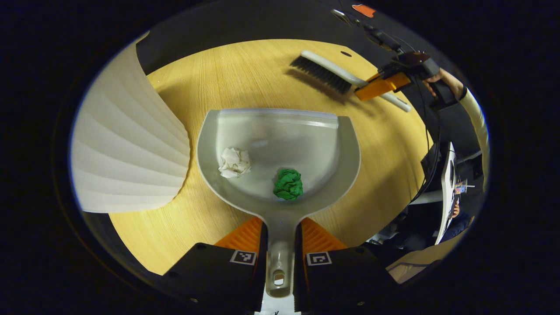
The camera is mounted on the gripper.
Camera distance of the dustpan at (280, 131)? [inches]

It's about 6.6 in away.

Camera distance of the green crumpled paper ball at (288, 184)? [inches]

It's about 5.9 in away.

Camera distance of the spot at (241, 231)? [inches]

It's about 4.0 in away.

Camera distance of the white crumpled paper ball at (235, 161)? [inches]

It's about 6.0 in away.

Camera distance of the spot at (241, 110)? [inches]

It's about 6.3 in away.

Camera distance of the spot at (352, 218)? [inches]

It's about 7.2 in away.

